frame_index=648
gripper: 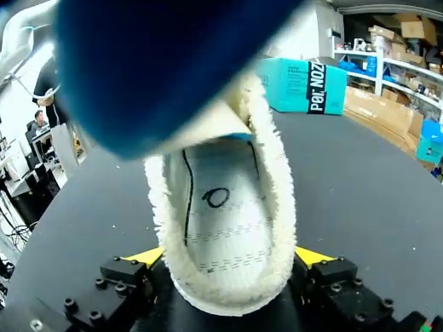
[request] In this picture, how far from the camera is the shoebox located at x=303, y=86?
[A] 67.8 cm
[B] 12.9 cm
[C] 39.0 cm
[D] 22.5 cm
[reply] C
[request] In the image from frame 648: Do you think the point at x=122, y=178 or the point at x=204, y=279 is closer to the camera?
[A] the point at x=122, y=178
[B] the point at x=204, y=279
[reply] B
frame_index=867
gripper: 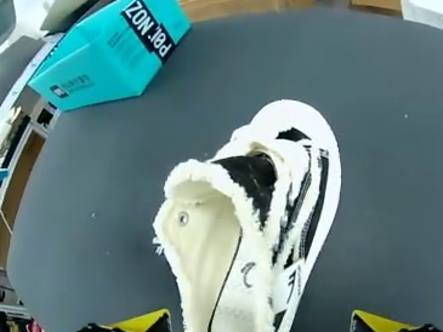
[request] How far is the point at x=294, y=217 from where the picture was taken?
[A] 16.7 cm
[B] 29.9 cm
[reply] A
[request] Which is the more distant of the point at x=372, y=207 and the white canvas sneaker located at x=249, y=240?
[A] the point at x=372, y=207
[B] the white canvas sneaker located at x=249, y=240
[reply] A
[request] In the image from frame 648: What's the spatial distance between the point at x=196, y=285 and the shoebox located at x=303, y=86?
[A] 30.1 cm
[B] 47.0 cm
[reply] B
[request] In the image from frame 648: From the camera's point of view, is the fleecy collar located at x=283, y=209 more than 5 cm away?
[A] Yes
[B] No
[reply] A
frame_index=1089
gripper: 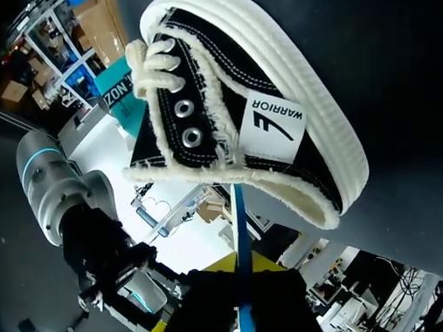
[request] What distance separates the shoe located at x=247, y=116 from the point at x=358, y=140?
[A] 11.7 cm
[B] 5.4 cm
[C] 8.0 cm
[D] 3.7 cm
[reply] C
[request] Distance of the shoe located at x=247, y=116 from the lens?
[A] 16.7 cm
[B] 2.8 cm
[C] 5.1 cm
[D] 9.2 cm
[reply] D
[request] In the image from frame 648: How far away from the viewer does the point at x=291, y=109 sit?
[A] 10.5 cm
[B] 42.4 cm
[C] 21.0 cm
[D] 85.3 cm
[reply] B
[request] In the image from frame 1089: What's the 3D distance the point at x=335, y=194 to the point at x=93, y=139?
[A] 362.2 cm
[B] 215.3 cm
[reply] A
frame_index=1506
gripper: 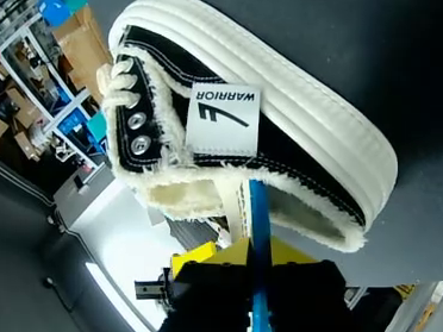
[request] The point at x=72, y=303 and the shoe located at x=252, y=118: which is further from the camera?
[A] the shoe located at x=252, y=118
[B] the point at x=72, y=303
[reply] B
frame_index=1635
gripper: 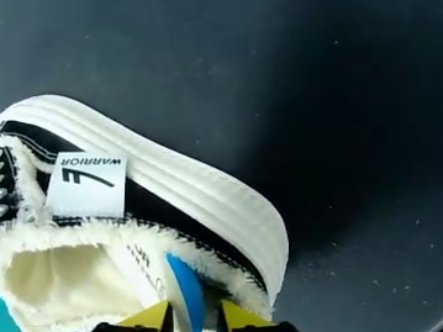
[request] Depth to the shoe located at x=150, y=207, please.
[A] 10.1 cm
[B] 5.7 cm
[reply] A
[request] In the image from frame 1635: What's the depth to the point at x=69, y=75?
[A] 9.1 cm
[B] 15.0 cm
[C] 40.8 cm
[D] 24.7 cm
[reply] B
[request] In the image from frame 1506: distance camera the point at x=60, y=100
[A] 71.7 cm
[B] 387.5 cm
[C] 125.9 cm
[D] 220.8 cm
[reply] D
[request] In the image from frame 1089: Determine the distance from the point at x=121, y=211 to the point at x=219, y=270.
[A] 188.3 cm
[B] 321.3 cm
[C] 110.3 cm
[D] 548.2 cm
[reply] B
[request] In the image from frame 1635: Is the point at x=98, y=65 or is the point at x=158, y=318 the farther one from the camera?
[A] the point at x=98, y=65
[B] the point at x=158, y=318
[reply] A
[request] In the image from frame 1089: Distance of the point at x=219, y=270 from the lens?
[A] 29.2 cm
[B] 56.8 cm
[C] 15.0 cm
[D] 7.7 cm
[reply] D
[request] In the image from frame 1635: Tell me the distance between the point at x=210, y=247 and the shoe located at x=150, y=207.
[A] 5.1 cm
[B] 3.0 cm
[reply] B
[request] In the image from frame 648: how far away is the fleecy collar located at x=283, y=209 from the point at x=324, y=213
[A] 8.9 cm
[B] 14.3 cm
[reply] A
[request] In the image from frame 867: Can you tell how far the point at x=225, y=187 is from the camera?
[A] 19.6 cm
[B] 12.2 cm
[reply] B
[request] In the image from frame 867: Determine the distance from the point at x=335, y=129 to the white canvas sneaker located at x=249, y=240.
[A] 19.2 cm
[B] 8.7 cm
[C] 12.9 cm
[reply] A
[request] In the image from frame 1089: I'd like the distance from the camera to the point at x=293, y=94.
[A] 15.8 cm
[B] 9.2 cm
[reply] B
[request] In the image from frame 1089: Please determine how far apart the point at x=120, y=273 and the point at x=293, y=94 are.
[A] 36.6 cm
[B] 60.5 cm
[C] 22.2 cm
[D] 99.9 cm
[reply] C
